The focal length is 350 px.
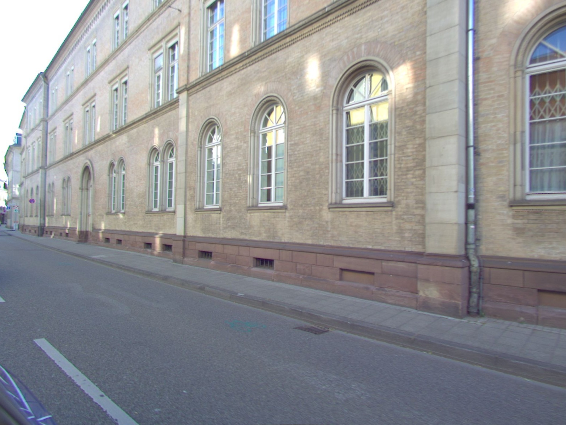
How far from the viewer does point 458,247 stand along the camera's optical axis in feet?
17.8

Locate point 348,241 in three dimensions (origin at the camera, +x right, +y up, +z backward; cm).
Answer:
(134, -56, -711)

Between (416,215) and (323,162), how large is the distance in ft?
7.89

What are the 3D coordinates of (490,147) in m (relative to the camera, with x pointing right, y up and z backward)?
(3.32, 1.01, -5.52)

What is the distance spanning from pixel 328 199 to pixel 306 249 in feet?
3.95

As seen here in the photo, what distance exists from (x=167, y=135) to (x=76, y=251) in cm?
825

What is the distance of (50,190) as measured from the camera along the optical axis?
31383 mm

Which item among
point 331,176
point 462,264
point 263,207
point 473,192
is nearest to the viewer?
point 462,264

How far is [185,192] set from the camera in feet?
39.8

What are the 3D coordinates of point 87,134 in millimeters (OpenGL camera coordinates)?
(-12797, 4972, -23614)

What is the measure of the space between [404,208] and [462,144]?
4.65 ft

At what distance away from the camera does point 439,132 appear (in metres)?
5.70

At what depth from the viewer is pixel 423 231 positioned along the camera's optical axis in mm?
5941

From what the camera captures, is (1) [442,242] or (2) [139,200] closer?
(1) [442,242]

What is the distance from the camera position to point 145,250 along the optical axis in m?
15.3

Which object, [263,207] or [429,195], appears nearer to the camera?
[429,195]

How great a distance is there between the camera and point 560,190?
513 cm

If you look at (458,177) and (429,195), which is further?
(429,195)

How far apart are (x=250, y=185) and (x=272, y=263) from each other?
212 centimetres

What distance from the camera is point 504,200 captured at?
17.7 feet

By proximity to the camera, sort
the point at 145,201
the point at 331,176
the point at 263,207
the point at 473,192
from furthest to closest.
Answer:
the point at 145,201 → the point at 263,207 → the point at 331,176 → the point at 473,192

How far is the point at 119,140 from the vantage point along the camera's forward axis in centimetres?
1834

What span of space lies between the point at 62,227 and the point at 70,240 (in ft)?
10.2
